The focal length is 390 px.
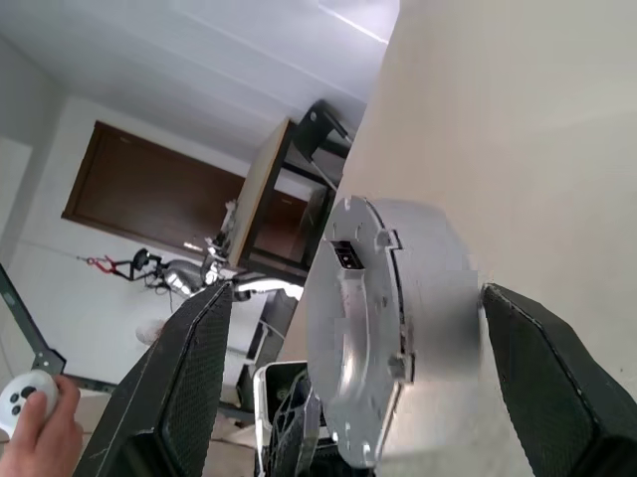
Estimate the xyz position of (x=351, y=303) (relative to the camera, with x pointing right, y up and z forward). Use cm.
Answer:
(1.0, -1.8, 10.6)

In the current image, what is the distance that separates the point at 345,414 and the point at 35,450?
0.460 metres

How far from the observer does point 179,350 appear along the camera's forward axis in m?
0.074

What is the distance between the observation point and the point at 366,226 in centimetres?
10.8

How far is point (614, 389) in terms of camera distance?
0.065 meters

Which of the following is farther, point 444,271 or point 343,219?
point 343,219

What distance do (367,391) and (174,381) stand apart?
52 millimetres

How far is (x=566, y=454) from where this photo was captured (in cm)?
6.8

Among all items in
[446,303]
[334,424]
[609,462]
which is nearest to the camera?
[609,462]

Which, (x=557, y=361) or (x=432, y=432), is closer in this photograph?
(x=557, y=361)

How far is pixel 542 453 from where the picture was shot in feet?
0.245

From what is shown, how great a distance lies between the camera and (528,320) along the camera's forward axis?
0.264ft

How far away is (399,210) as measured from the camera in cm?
10.9

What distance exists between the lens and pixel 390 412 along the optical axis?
0.085 meters

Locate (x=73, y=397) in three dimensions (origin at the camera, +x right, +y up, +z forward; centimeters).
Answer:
(-28.2, -18.8, 45.4)

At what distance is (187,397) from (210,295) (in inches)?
1.09

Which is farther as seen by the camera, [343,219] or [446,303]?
[343,219]

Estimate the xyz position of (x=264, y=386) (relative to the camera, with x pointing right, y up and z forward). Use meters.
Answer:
(-0.028, -0.084, 0.220)

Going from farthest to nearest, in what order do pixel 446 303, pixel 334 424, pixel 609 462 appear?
pixel 334 424 > pixel 446 303 > pixel 609 462

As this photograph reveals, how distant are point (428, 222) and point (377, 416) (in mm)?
53

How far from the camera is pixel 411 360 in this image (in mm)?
88

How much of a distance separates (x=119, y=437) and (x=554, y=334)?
3.13 inches
